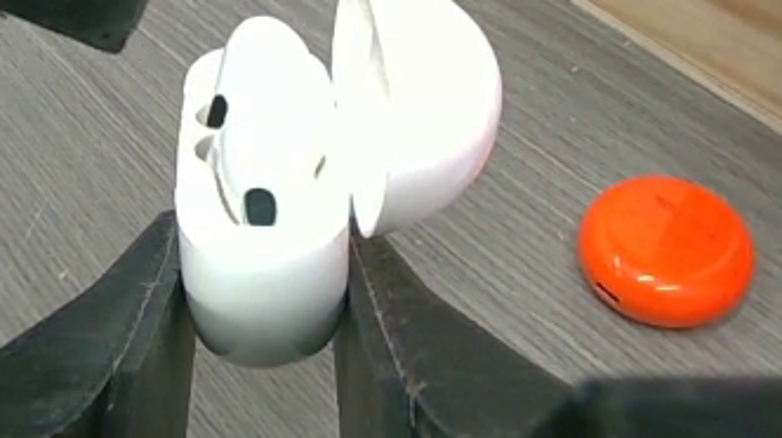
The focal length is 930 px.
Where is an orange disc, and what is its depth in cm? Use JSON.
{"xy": [667, 250], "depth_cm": 26.6}
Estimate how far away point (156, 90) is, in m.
0.362
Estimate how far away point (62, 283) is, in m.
0.300
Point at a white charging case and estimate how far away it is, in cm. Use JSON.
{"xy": [389, 109], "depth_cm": 10.5}
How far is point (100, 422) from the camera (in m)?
0.072
